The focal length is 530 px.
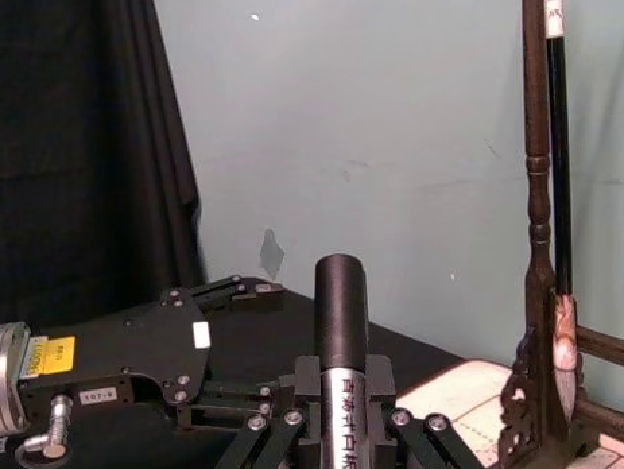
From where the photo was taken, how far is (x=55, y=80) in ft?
2.583

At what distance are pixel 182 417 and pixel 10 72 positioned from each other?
0.686m

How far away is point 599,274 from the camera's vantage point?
41.6cm

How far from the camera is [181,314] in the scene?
308 millimetres

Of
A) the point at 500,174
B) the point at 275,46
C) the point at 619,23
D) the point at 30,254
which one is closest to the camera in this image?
the point at 619,23

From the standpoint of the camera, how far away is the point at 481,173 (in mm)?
458

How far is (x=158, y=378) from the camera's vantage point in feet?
0.888

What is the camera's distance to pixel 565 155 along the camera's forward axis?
29.0 cm

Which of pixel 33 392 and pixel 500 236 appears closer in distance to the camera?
pixel 33 392

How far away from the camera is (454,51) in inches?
17.88

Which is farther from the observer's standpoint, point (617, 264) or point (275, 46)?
point (275, 46)

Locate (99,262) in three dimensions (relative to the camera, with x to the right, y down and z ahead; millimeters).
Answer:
(-348, 45, 874)

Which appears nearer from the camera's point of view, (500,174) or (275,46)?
(500,174)

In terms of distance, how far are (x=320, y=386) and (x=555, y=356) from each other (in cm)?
21.7

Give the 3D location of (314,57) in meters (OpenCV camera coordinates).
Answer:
(0.003, -0.202, 0.594)

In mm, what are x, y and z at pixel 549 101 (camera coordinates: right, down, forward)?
(130, -73, 282)

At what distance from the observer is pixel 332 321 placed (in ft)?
0.548

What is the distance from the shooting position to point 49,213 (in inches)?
31.94

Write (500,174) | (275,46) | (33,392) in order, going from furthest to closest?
(275,46) → (500,174) → (33,392)

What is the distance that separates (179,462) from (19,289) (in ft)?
1.785

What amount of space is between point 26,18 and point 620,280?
32.01 inches

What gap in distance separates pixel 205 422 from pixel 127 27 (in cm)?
70.4
